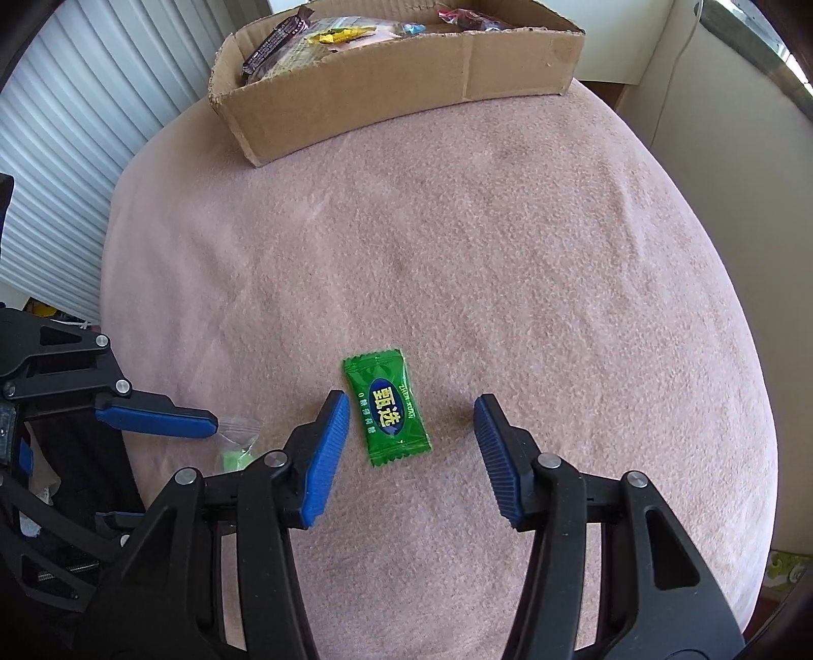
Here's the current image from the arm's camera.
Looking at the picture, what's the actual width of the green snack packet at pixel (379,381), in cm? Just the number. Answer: 2.2
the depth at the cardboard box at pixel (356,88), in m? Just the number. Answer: 0.140
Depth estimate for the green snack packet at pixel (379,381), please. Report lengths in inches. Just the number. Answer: 5.0
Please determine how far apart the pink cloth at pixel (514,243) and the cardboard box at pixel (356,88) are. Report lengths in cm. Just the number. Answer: 12.6
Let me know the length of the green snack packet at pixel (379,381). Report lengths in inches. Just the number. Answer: 1.8
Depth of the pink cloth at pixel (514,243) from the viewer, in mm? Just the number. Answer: 146
